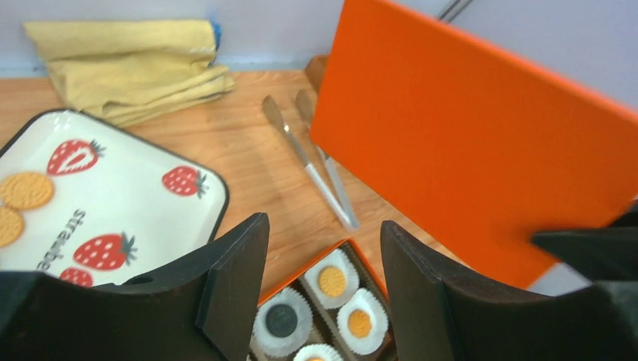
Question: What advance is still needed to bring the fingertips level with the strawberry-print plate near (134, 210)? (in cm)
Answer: I'd say 16.4 centimeters.

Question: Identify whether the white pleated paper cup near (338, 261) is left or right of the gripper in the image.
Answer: Should be right.

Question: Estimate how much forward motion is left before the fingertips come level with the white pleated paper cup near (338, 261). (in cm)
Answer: 16.8 centimeters or so.

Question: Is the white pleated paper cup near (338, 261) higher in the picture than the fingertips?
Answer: No.

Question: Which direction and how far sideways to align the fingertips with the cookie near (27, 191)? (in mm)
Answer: Around 353 millimeters to the left.

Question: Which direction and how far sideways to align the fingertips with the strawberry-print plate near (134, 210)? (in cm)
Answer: Estimate: 25.9 centimeters to the left.

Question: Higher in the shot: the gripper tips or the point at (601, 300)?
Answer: In the shot, the gripper tips appear higher than the point at (601, 300).

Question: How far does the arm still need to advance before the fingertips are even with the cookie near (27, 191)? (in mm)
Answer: About 148 millimeters.

